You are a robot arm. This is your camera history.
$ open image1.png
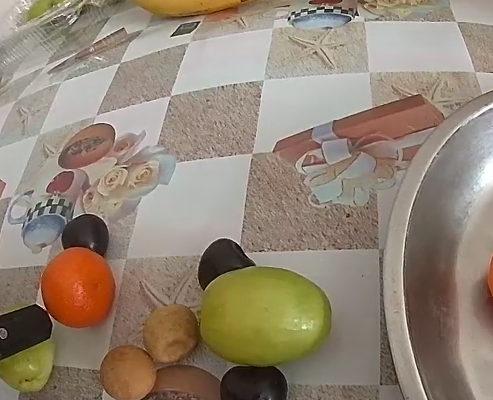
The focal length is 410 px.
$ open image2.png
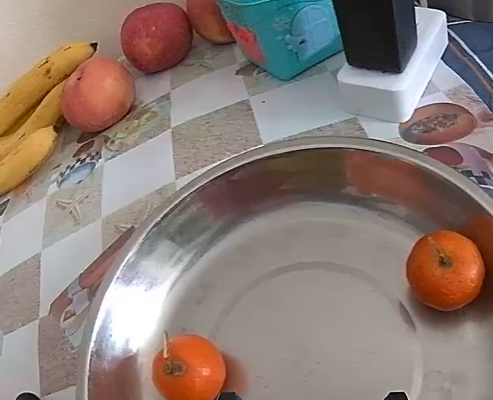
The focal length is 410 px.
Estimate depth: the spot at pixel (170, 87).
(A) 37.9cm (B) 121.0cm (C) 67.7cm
(A)
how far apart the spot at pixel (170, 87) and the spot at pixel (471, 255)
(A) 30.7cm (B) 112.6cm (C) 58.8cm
(A)
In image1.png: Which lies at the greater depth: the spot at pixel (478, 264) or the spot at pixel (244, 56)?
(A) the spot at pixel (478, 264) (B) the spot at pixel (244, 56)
(B)
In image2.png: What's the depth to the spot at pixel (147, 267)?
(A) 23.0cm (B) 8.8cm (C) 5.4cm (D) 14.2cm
(A)
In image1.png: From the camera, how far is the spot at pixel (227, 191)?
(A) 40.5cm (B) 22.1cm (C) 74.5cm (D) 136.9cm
(B)
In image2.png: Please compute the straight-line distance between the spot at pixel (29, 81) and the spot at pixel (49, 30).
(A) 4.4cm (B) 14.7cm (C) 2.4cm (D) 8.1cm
(D)
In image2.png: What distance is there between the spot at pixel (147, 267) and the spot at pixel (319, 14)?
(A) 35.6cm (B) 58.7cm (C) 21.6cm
(C)
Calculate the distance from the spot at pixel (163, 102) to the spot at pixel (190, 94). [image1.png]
2.0cm
